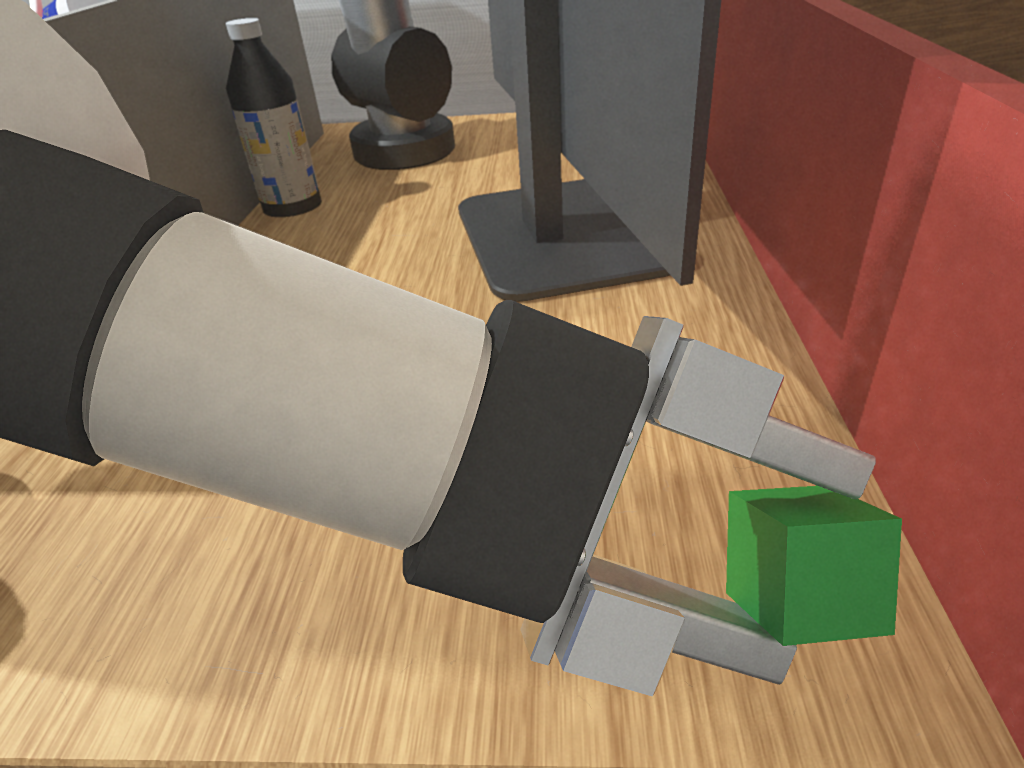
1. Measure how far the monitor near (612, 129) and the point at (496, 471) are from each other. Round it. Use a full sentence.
The monitor near (612, 129) and the point at (496, 471) sit about 34 centimeters from each other.
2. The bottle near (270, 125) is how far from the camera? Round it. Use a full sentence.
The bottle near (270, 125) sits 68 centimeters from the camera.
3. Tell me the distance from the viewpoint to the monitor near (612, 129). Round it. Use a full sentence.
The monitor near (612, 129) lies at roughly 45 centimeters from the camera.
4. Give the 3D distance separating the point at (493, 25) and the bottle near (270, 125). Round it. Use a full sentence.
Measured in 3D, the distance from the point at (493, 25) to the bottle near (270, 125) is 27 centimeters.
